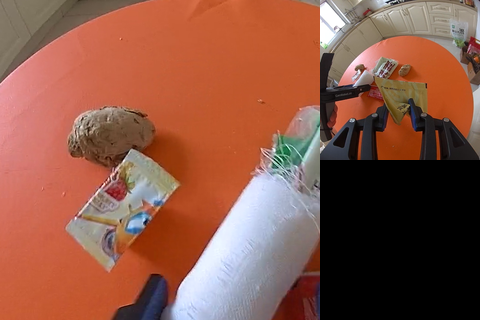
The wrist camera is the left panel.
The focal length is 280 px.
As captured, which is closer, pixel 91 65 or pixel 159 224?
pixel 159 224

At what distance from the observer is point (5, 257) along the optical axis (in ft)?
0.565

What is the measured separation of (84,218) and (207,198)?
0.074 meters

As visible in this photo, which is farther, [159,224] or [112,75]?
[112,75]

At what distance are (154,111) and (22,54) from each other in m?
1.858

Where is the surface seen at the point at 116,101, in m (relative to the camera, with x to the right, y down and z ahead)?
(-0.034, -0.044, 0.214)

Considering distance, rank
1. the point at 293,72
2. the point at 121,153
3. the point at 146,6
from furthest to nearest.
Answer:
the point at 146,6, the point at 293,72, the point at 121,153

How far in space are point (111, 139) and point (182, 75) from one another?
8.4 centimetres

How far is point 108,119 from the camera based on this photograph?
16.5 centimetres

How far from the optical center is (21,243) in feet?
0.573

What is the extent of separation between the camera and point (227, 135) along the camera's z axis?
0.619 ft

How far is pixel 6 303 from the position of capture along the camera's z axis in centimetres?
15.8

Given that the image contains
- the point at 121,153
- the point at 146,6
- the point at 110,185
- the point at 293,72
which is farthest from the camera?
the point at 146,6

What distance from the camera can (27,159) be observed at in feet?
0.671

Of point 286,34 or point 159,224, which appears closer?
point 159,224

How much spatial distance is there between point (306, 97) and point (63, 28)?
1.977 meters

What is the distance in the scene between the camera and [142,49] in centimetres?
23.7

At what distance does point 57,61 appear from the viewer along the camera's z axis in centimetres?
25.0

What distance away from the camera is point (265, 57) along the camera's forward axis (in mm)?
219

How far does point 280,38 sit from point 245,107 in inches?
3.60

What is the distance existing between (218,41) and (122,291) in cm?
20.4

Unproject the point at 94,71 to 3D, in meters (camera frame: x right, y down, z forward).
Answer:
(-0.057, -0.074, 0.232)

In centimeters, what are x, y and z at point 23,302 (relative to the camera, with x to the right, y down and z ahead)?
(-9.5, 8.4, 15.7)
